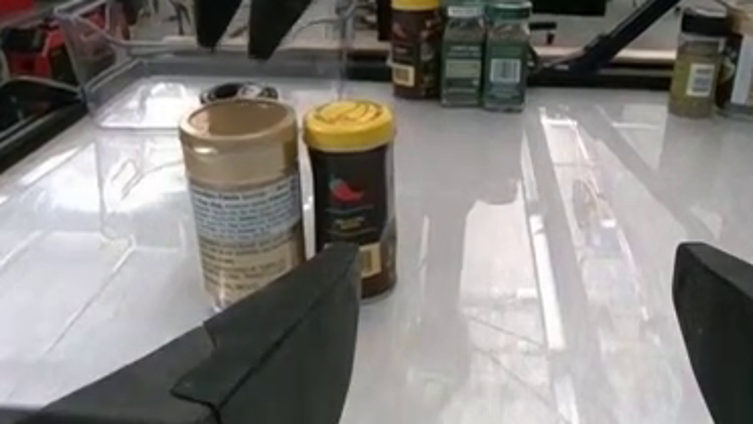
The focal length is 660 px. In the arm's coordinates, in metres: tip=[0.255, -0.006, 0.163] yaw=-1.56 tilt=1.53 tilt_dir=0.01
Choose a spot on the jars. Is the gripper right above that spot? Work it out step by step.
Jars: at (354, 205)
Where the gripper would land: below the picture
Error right in the picture: about -0.065 m
Error up in the picture: about 0.223 m
Picture right, in the arm's axes = (cos(yaw), sin(yaw)) = (cos(-1.56), sin(-1.56)) = (0.011, -1.000)
Picture up, in the arm's axes = (-sin(yaw), cos(yaw)) = (1.000, 0.011)
Move = error right * picture right + error up * picture up = -0.065 * (0.011, -1.000) + 0.223 * (1.000, 0.011) = (0.222, 0.067) m
Goal = tip + move = (0.255, -0.006) + (0.222, 0.067) = (0.477, 0.061) m
Length of the move = sqrt(0.222^2 + 0.067^2) = 0.232 m
Lined up (within 0.02 m)? 0.232 >= 0.02, so no
